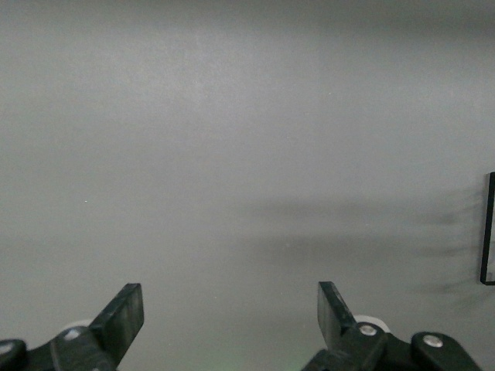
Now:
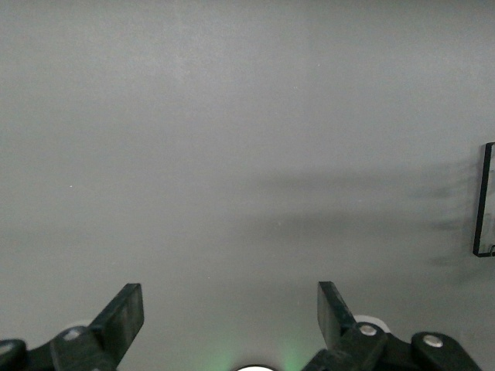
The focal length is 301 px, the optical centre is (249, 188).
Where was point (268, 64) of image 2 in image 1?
[282, 91]
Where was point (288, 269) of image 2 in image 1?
[295, 291]
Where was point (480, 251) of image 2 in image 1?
[487, 279]
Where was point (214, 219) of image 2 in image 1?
[224, 238]
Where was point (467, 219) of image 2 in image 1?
[473, 246]
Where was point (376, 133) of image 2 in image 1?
[383, 159]
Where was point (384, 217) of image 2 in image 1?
[391, 242]
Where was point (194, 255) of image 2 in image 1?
[202, 273]
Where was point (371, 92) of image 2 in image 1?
[379, 120]
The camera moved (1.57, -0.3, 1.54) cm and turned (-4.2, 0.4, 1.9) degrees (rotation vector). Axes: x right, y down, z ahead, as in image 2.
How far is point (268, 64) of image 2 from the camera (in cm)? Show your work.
Same point in image 1: (282, 91)
Lens distortion: small
Corrected for the turn = (282, 91) rotated by (4.2, -0.4, -1.9) degrees = (277, 65)
Shift in x = 277 - 268 = 9 px, too small to triangulate
Depth by eye: about 50.0 cm
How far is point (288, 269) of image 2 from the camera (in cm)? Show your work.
Same point in image 1: (295, 291)
Lens distortion: small
Corrected for the turn = (295, 291) rotated by (4.2, -0.4, -1.9) degrees = (295, 265)
Shift in x = 295 - 288 = 7 px, too small to triangulate
Depth by eye: about 60.5 cm
